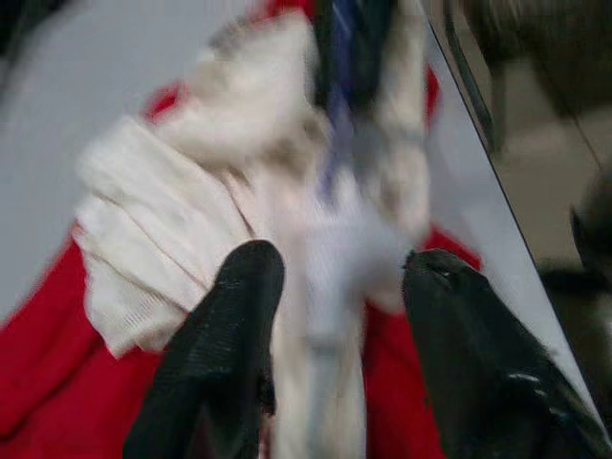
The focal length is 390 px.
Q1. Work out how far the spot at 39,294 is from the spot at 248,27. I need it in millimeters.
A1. 366 millimeters.

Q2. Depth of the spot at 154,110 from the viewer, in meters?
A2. 0.437 meters.

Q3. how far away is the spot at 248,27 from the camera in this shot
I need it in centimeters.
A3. 42.9 centimeters.

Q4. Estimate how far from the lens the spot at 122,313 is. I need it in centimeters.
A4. 28.8 centimeters.

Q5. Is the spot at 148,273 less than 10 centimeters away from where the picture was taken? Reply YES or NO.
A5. NO.

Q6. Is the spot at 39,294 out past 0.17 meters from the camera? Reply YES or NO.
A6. YES.

